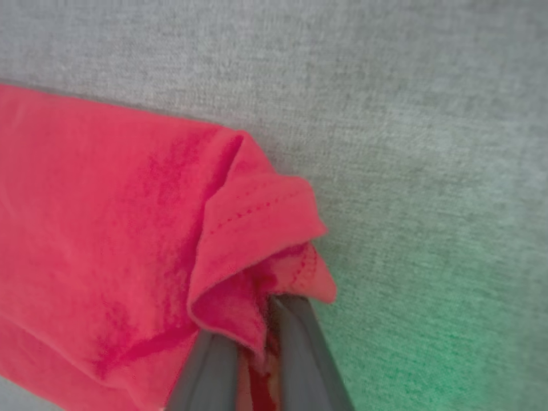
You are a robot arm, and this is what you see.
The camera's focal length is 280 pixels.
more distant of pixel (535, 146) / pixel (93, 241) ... pixel (93, 241)
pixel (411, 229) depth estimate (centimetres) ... 8.3
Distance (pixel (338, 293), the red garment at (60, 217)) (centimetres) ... 10.6
